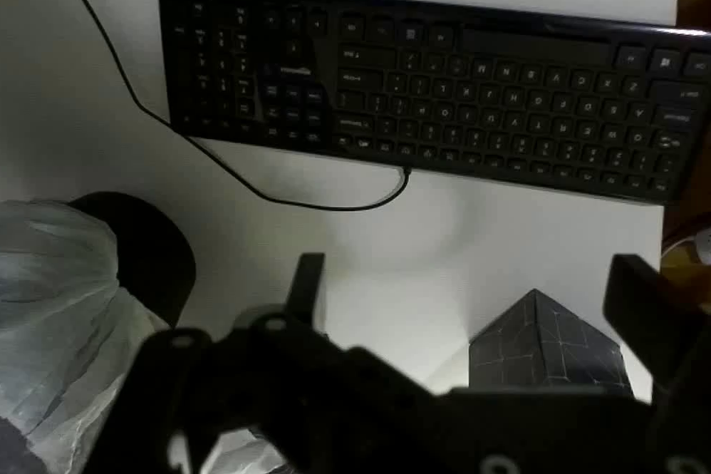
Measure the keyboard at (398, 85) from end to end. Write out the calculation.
Real span ≈ 45.4 cm
Opposite edges: (162, 58), (708, 121)
Span in the image = √((708 - 162)² + (121 - 58)²) = 550 px
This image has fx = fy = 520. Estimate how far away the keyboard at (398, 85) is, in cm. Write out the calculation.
Depth = focal length · real span / span in the image = 520 · 45.4 / 550 = 42.9 cm
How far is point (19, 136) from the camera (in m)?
0.572
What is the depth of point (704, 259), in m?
1.198
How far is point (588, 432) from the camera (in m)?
0.086
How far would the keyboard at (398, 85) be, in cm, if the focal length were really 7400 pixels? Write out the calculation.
Depth = focal length · real span / span in the image = 7400 · 45.4 / 550 = 610.8 cm
